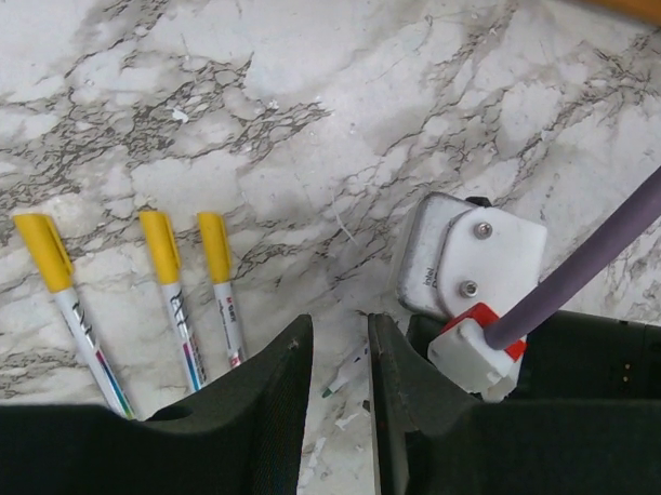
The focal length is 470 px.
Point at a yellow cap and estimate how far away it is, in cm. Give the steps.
Position in the image: (36, 226)
Opposite edges: (29, 214), (67, 287)
Apparent span = √((67 − 29)² + (287 − 214)²) = 82 px
Physical span ≈ 4.0 cm
Depth = focal length × physical span ÷ apparent span = 470 × 4.0 ÷ 82 = 22.9 cm
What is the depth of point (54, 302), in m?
0.246
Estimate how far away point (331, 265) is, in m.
0.312
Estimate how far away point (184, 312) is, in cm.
26.6
